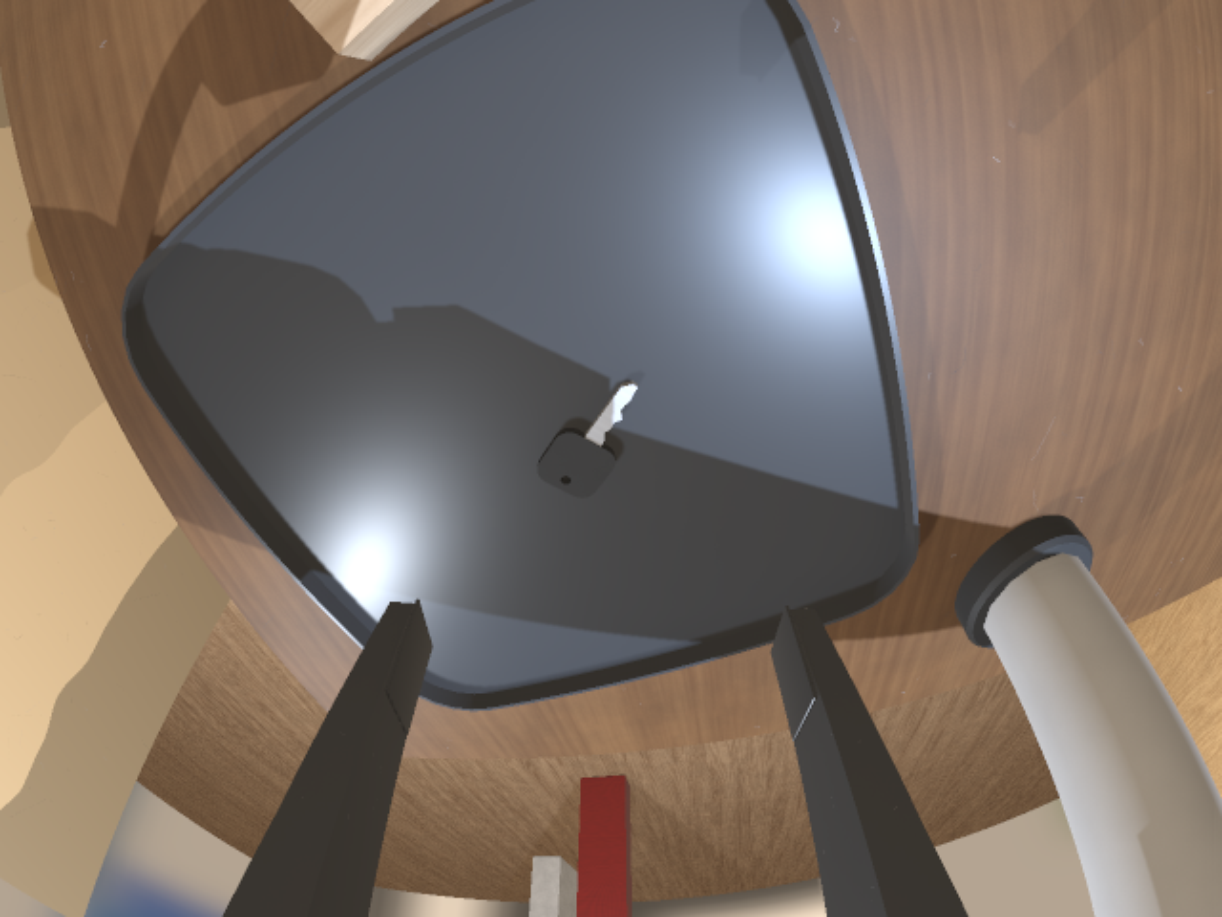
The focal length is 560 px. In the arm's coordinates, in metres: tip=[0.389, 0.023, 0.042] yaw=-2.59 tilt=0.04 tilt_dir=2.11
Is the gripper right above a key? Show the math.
Key: pixel (585, 451)
Going straight down, the gripper lands at: (605, 425)
Error right in the picture ≈ -0.007 m
Error up in the picture ≈ -0.011 m
Picture right, in the arm's axes = (cos(yaw), sin(yaw)) = (cos(-2.59), sin(-2.59)) = (-0.852, -0.524)
Picture up, in the arm's axes = (-sin(yaw), cos(yaw)) = (0.524, -0.852)
Move = error right × picture right + error up × picture up = -0.007 × (-0.852, -0.524) + (-0.011) × (0.524, -0.852) = (0.000, 0.013) m
Target = tip + move = (0.389, 0.023) + (0.000, 0.013) = (0.389, 0.036) m
Length of the move = √(0.000² + 0.013²) = 0.013 m
Lined up (within 0.02 m)? 0.013 < 0.02, so yes
